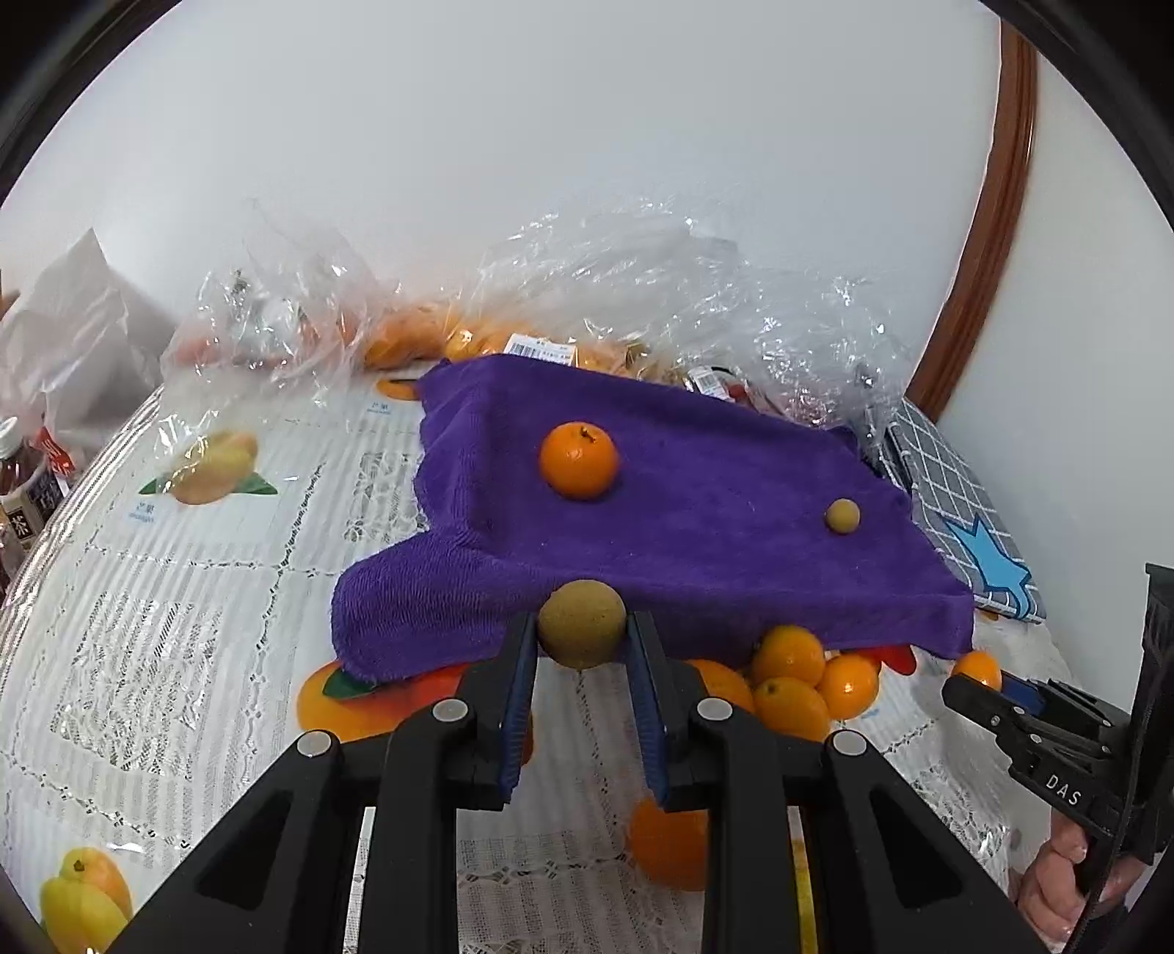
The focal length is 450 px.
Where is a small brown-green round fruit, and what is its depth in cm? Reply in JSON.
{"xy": [580, 621], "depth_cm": 11.5}
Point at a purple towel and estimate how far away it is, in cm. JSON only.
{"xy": [711, 534], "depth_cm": 25.8}
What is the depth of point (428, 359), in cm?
35.6
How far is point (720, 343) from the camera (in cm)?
39.5
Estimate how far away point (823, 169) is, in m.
0.369
